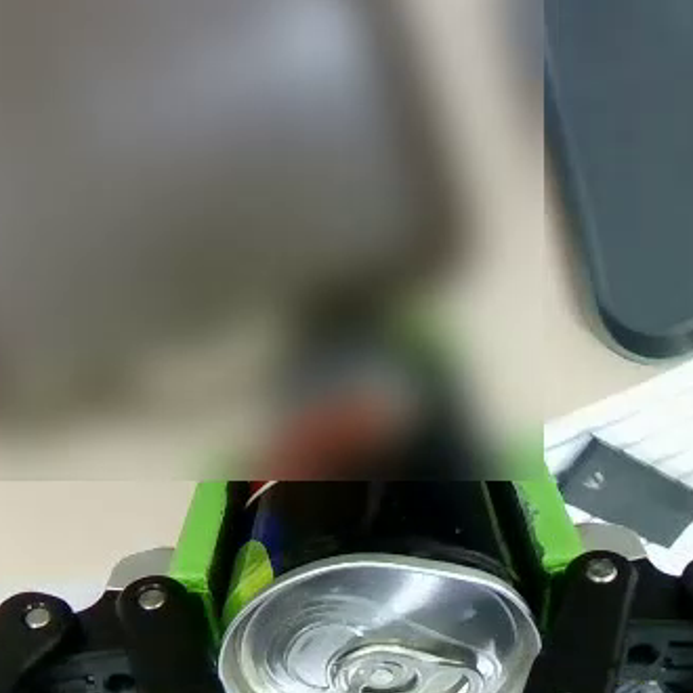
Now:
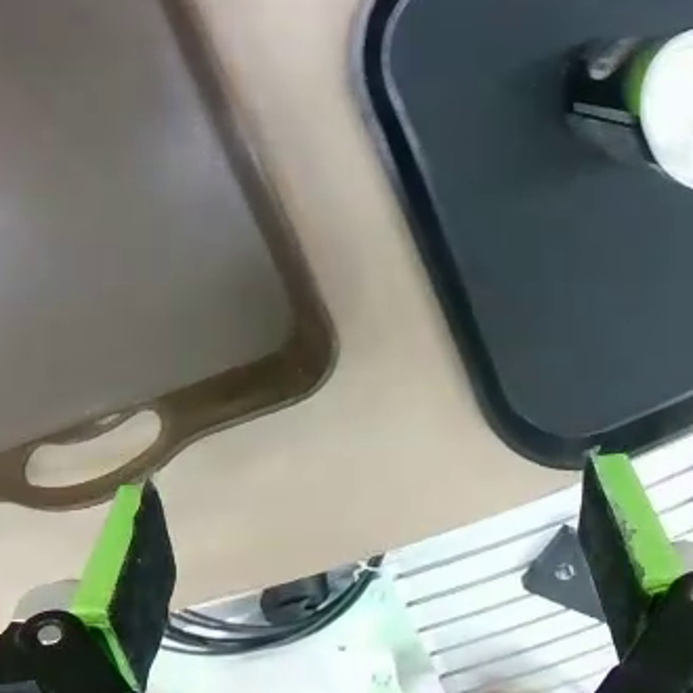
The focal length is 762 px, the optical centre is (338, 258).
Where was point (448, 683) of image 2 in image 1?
hidden
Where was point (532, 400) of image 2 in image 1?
[628, 299]
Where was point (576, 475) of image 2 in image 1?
[647, 372]
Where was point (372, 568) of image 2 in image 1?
hidden
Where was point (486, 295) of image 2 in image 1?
[599, 202]
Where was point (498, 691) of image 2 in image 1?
hidden
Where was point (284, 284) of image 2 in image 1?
[428, 186]
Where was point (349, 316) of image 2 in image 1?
[482, 218]
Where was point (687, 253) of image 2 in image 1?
out of view
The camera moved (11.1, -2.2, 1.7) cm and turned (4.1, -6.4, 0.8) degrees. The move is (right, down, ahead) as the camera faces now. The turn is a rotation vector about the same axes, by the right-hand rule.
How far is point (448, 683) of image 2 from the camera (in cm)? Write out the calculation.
In image 1: hidden, so can't triangulate
Depth ≈ 59.1 cm
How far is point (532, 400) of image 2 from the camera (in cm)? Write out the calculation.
In image 1: (628, 299)
Lens distortion: too large to triangulate
Depth ≈ 36.6 cm
